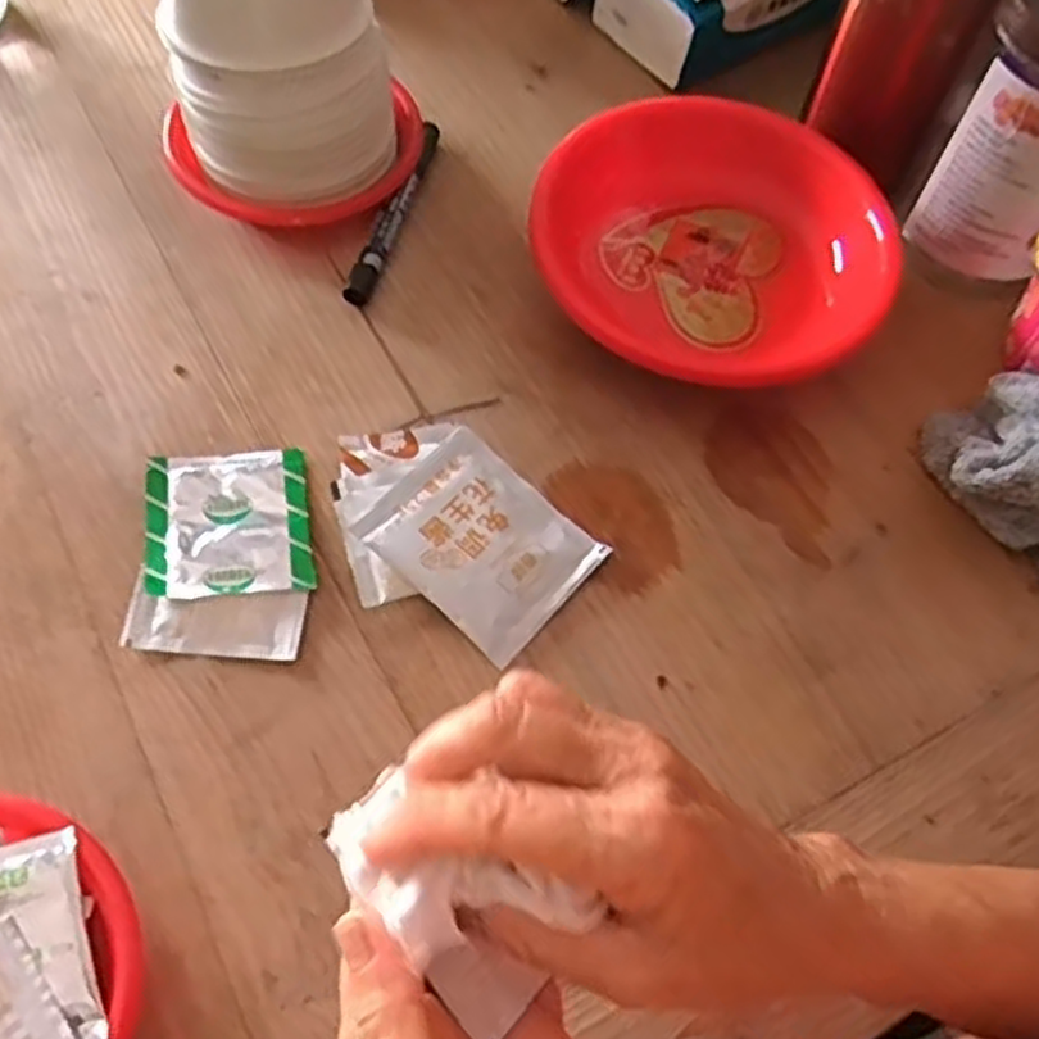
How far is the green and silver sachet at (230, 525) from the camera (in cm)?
45.2
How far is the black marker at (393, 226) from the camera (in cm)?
54.5
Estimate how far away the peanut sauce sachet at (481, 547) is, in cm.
45.3
